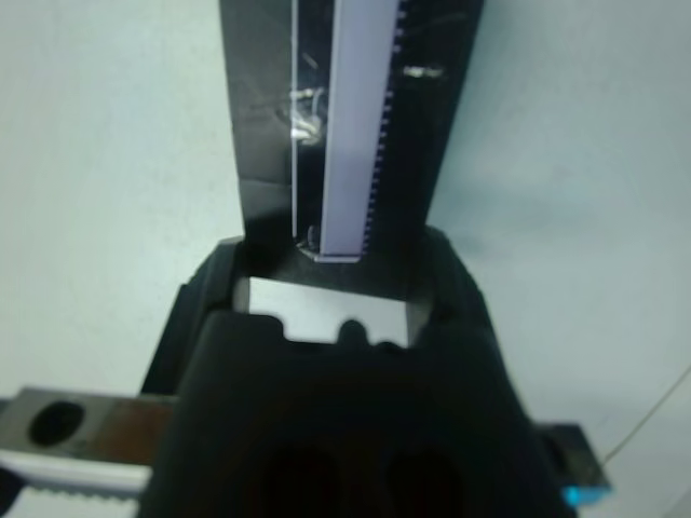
Okay, the lid @ (346, 130) versus the spot at pixel (140, 140): which one's closer to the camera? That's the lid @ (346, 130).
what is distance of the spot at pixel (315, 270) to the camera
(in m) Roughly 0.104 meters.
Depth estimate for the spot at pixel (488, 220), please. (in m) About 0.141 meters.
What's the length of the vector from the spot at pixel (92, 296) to the lid @ (346, 130) (m)? Best guess: 0.161 meters.
Please report the distance between the lens and the spot at pixel (121, 338). (in m) Approximately 0.177 meters.
What depth would a depth sensor at the camera report for the spot at pixel (167, 148) (m)? Somewhere near 0.133 meters.
i need the depth for the spot at pixel (98, 192)
(in m) The camera is 0.141 meters from the spot at pixel (98, 192).
Tell me the distance from the camera to the spot at pixel (92, 296). (in m) That's 0.164 meters.
